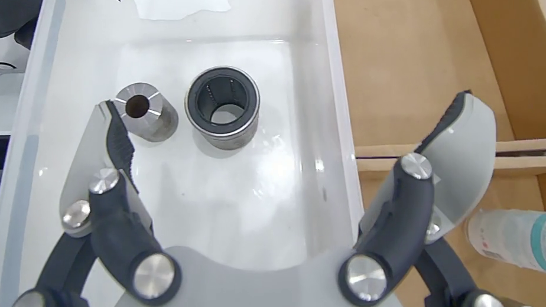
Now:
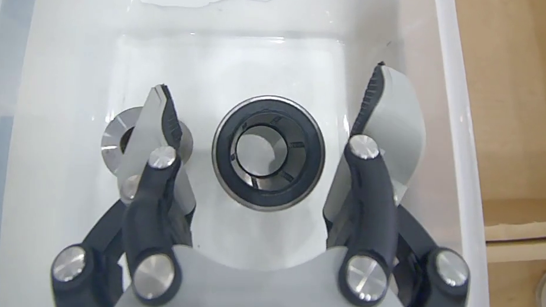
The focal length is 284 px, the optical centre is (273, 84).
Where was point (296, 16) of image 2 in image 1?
[249, 22]
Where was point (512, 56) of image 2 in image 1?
[424, 44]
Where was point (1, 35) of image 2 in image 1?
[53, 31]
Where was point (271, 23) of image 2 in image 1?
[233, 29]
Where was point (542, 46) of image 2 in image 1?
[450, 35]
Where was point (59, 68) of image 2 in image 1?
[82, 63]
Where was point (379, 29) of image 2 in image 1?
[305, 25]
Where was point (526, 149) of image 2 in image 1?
[441, 113]
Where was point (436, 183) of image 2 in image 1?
[327, 108]
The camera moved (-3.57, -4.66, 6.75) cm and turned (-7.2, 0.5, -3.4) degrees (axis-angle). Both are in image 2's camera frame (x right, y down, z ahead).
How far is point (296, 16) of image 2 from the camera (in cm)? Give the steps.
Same point in image 1: (249, 22)
Lens distortion: small
Corrected for the turn = (249, 22) rotated by (7.2, -0.5, 3.4) degrees = (251, -18)
Parallax in x = 251 − 296 = -45 px
Pixels from centre = 251 − 273 = -22 px
Depth = (focal length × move right − pixels from centre × move ahead) ÷ parallax = (284 × (-3.57) − (-22) × 6.75) ÷ (-45) = (-1013.88 − (-148.5)) ÷ (-45) = -865.38 ÷ (-45) = 19.2 cm
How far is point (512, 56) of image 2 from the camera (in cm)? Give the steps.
Same point in image 1: (424, 44)
Lens distortion: too large to triangulate
Estimated depth ≈ 22.2 cm
